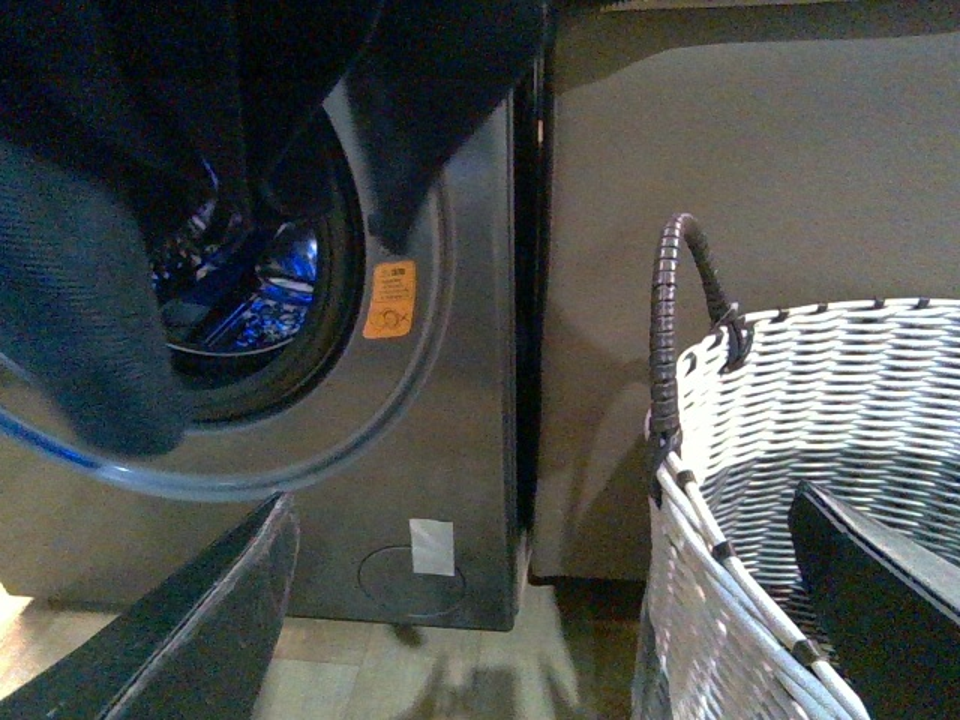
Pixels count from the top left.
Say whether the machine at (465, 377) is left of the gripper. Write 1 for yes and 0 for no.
1
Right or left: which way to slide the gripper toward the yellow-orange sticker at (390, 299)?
Left
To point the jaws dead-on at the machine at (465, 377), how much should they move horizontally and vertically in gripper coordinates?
2.1 cm to the left / 17.8 cm down
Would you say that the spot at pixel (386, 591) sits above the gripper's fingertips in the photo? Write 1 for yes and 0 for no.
0
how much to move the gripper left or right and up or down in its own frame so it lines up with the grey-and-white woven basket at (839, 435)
26.7 cm to the right / 20.4 cm down
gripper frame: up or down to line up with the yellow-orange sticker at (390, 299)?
Down
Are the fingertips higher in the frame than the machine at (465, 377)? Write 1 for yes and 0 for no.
0
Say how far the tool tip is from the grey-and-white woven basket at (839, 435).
Around 44.6 cm
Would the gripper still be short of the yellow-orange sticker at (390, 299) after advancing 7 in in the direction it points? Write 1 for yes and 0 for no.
1
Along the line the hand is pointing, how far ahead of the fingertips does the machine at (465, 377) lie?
Around 33.6 cm
